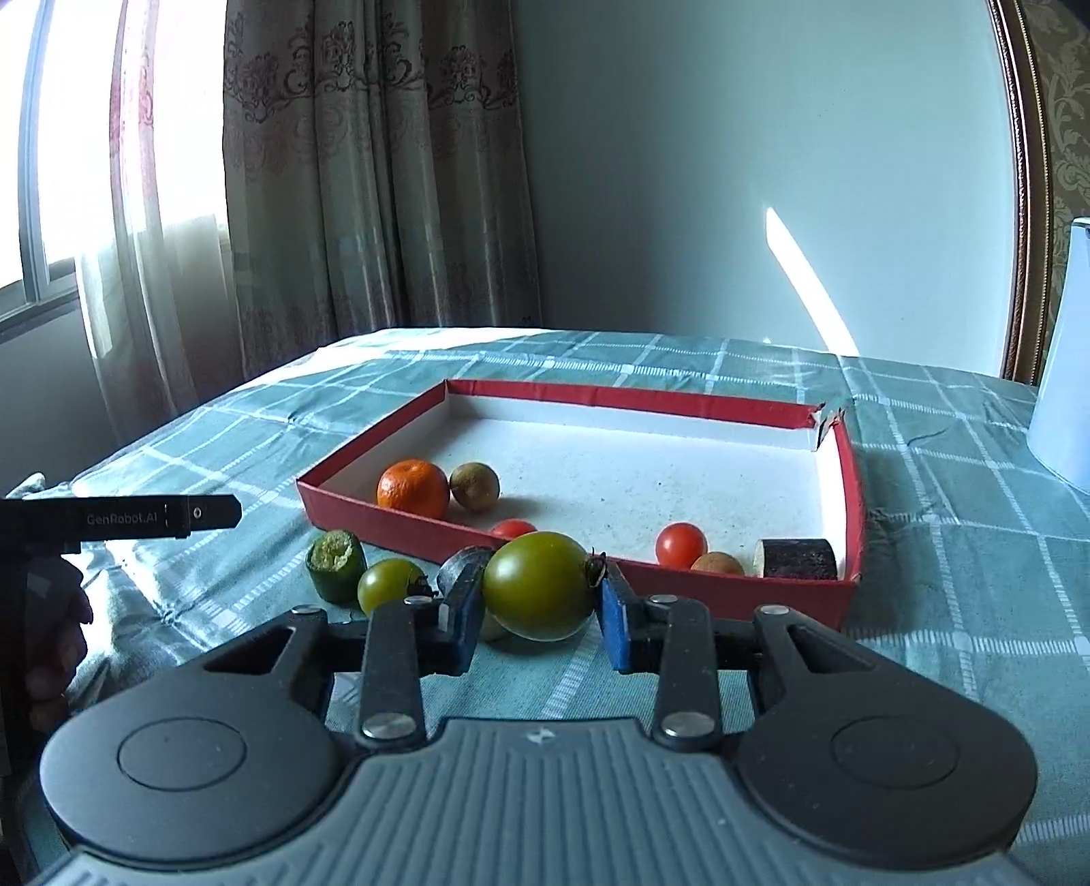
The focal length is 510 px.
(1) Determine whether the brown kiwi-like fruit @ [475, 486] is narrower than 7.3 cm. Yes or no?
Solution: yes
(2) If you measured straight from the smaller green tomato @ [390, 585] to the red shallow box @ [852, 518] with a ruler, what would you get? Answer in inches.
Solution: It's about 9.0 in.
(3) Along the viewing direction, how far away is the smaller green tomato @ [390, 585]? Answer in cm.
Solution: Roughly 21.8 cm.
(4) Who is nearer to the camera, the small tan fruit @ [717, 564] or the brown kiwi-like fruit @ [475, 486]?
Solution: The nearer one is the small tan fruit.
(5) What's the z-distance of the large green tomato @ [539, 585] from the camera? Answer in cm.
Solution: Its depth is about 11.5 cm.
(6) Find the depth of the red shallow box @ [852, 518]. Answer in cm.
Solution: It's roughly 22.6 cm from the lens.
